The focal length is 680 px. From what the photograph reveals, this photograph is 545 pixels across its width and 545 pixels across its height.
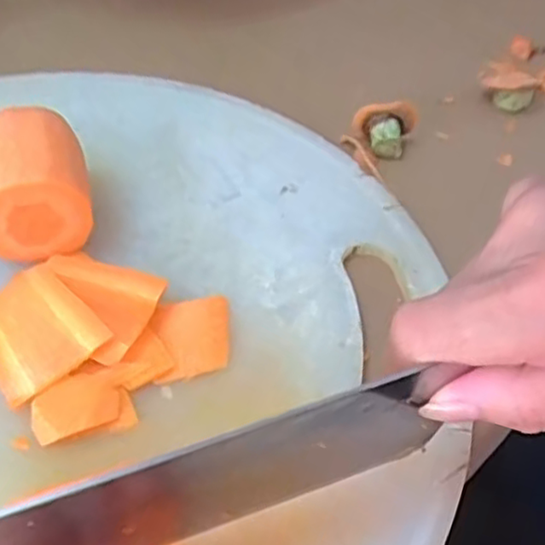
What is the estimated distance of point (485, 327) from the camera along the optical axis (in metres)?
0.156

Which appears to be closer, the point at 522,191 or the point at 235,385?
the point at 522,191

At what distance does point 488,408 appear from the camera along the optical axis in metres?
0.177

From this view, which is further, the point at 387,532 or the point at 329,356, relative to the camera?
the point at 329,356

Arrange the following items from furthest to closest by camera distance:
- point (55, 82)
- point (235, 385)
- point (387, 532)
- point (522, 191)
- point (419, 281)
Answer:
point (55, 82), point (419, 281), point (235, 385), point (387, 532), point (522, 191)

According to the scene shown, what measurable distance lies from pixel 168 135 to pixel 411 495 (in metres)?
0.227

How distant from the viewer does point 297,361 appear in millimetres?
279

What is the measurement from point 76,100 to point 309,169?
13.7 cm

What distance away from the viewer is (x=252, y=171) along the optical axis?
0.353 metres

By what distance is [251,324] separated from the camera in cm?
28.7

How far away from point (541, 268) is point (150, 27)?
79.7cm

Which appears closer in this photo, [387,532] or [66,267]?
[387,532]

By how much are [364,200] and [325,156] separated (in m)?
0.036

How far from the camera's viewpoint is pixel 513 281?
0.510 ft

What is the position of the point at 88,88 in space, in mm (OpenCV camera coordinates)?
(-103, -103, 389)

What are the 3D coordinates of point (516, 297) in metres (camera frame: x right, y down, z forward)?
(0.055, 0.006, 0.153)

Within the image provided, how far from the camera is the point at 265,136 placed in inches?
14.66

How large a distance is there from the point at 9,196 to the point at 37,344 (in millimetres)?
61

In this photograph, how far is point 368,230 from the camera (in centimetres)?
32.6

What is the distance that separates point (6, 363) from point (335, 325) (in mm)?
131

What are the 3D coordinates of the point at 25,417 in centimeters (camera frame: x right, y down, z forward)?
(-9.1, 5.3, 24.8)

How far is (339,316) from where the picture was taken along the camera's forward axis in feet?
0.953

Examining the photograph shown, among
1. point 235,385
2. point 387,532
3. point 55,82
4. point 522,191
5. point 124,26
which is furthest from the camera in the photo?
point 124,26
